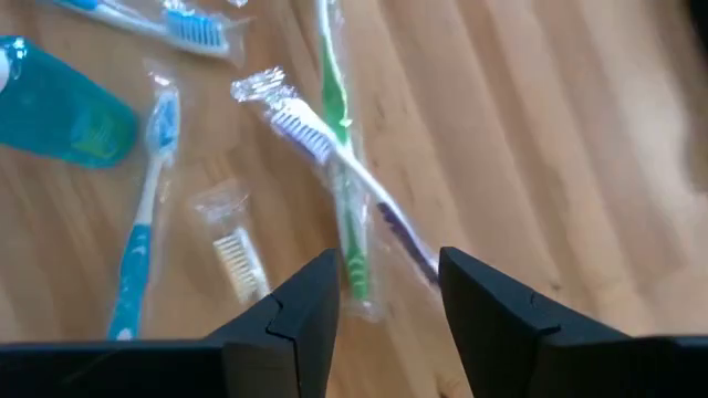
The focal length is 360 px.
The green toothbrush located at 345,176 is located 0.07 metres from the end effector's fingertips.
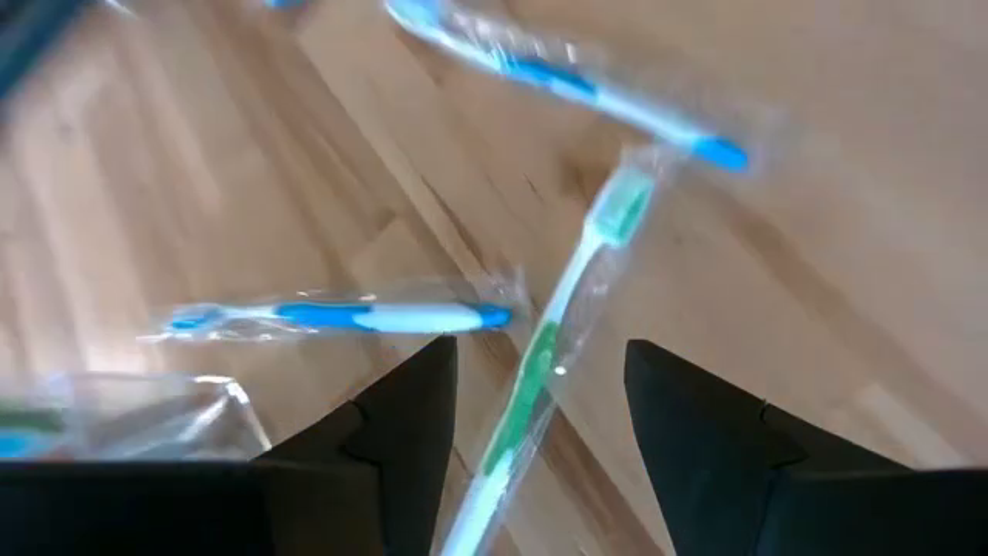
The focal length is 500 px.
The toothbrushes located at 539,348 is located 0.09 metres from the end effector's fingertips.
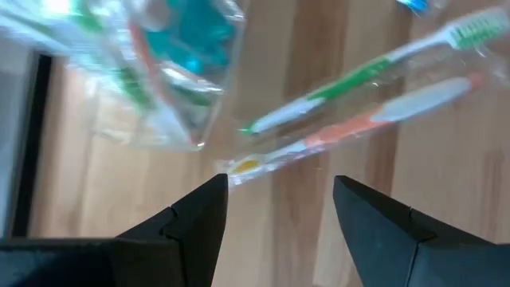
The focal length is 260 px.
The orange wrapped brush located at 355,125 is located 0.11 metres from the end effector's fingertips.
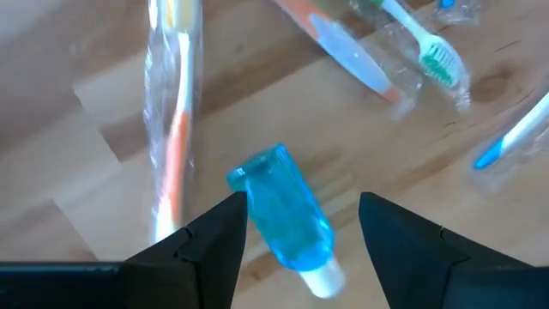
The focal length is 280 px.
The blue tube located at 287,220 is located 0.04 metres from the end effector's fingertips.
